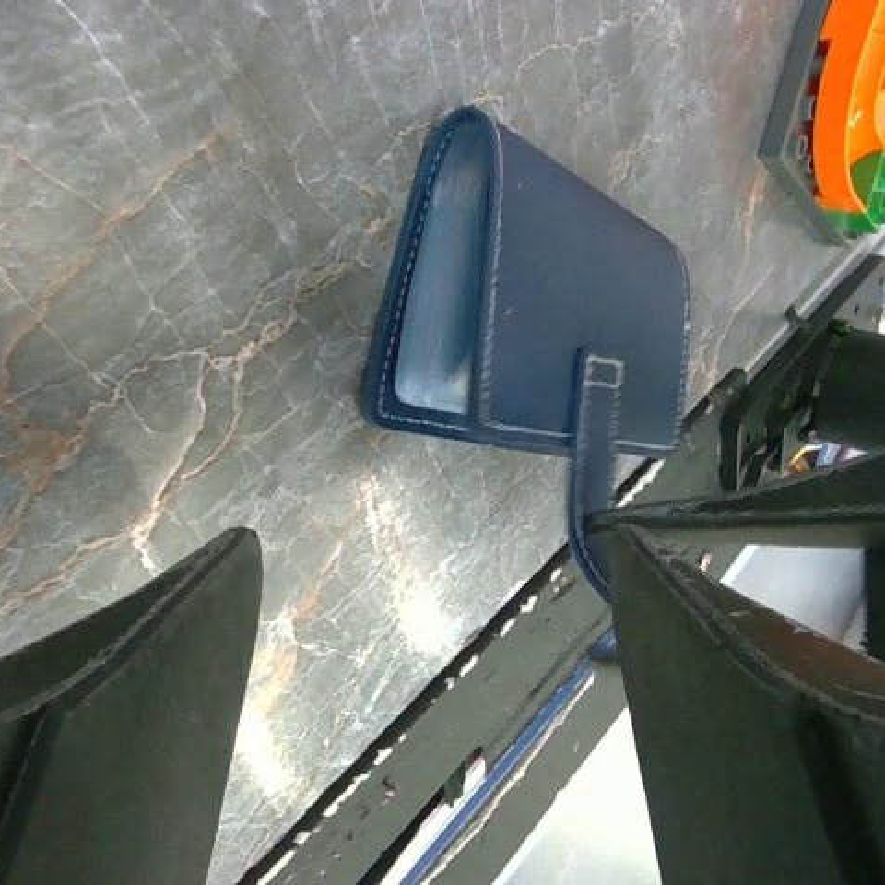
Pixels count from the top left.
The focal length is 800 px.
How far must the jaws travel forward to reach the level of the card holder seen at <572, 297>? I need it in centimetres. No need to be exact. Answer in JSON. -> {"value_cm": 8}
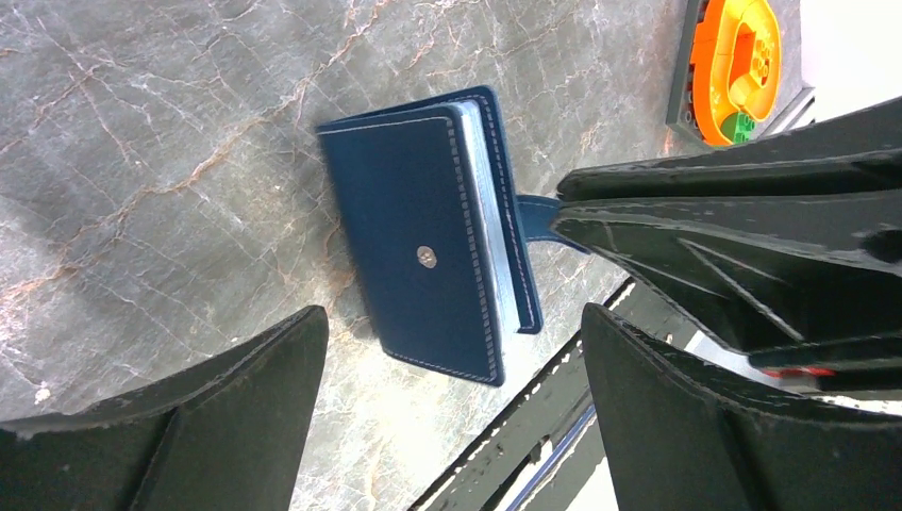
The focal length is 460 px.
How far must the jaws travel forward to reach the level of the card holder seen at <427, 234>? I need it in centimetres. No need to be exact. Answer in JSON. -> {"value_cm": 3}
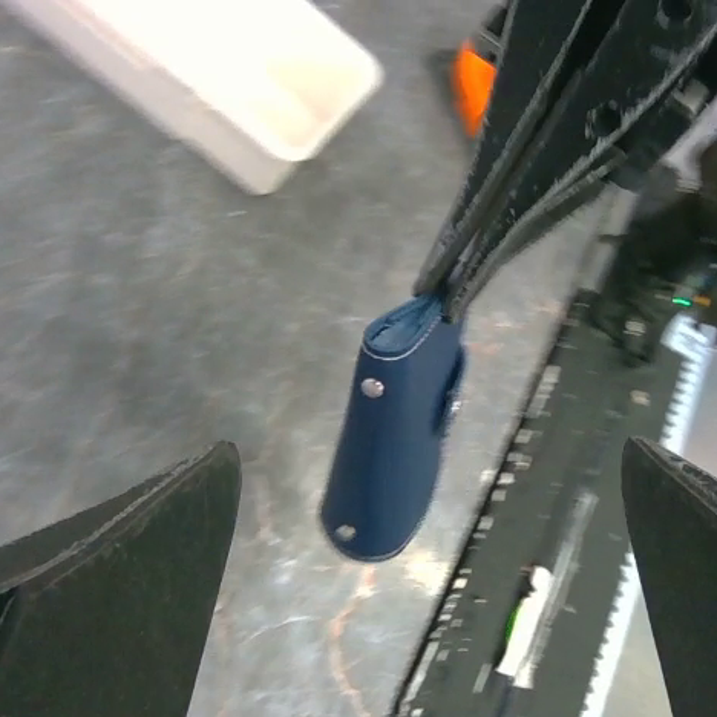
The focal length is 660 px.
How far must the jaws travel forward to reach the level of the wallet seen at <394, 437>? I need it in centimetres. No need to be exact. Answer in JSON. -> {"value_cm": 4}
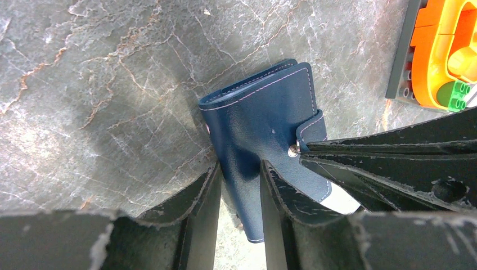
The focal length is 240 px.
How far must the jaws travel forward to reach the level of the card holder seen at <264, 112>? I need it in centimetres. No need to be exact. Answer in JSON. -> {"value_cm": 2}
